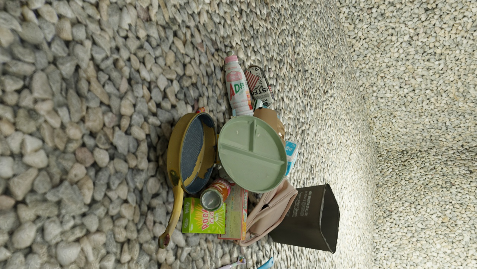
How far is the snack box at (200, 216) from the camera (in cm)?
89.4
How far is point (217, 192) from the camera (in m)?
0.848
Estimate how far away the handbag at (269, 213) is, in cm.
104.5
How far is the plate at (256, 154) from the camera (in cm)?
96.2
